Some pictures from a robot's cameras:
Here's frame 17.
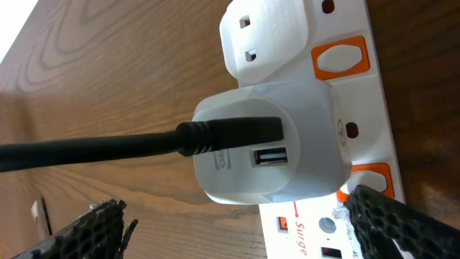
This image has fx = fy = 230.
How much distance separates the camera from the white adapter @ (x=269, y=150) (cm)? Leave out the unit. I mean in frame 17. 8.8
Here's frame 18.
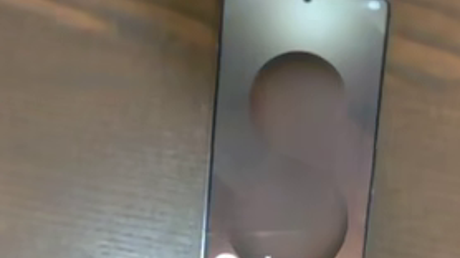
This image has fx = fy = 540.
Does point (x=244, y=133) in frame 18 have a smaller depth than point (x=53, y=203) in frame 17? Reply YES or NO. YES.
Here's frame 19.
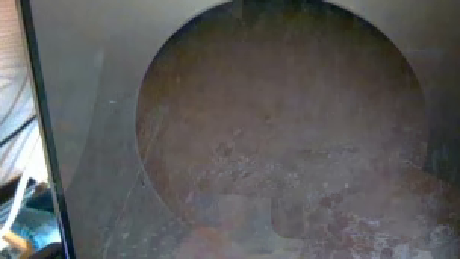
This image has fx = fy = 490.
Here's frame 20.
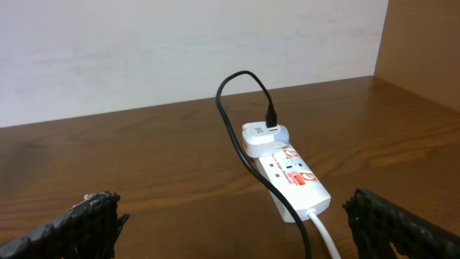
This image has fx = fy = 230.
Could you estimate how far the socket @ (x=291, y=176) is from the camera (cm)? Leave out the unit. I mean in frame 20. 31.1
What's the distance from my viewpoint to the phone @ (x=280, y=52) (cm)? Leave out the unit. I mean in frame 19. 7.1
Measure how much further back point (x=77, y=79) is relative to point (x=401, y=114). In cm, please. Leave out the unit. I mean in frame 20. 7.3
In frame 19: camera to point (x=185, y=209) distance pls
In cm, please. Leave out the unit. 8.3
